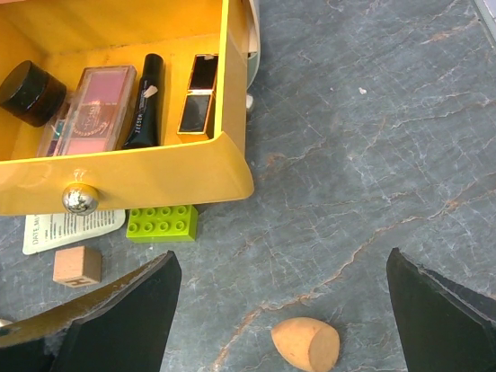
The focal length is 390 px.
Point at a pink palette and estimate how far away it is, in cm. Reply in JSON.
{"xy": [101, 96], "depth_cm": 31.0}
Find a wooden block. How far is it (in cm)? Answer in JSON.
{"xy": [77, 260], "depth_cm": 35.8}
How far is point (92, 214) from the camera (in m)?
0.405
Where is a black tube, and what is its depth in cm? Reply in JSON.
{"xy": [144, 138], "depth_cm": 29.9}
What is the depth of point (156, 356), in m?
0.123
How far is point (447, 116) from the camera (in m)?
0.394
